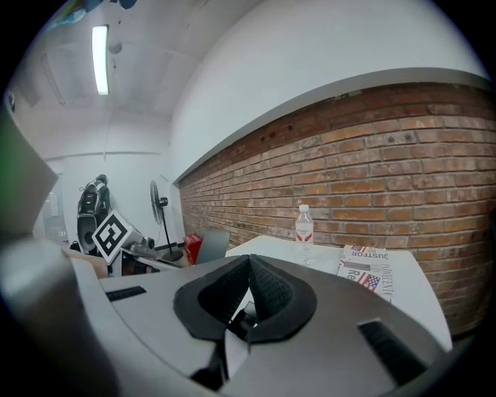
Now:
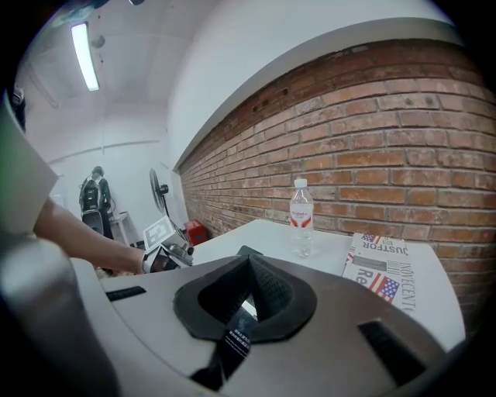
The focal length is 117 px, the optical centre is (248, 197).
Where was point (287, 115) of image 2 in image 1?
[290, 148]
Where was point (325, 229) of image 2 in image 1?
[321, 243]
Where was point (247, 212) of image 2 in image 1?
[251, 229]
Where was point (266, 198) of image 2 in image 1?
[270, 217]
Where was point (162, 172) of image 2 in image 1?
[161, 184]
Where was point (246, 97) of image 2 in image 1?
[255, 128]
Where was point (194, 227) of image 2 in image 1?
[194, 241]
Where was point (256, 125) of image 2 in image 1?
[262, 153]
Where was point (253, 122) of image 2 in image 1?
[260, 151]
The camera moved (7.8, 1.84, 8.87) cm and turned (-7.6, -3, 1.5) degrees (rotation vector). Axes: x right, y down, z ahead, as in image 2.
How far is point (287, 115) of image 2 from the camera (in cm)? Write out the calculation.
Match in image 1: (290, 148)
Lens distortion: too large to triangulate
Depth ≈ 44.2 cm
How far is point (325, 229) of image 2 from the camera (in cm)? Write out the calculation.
Match in image 1: (321, 243)
Lens distortion: too large to triangulate
Depth ≈ 42.1 cm
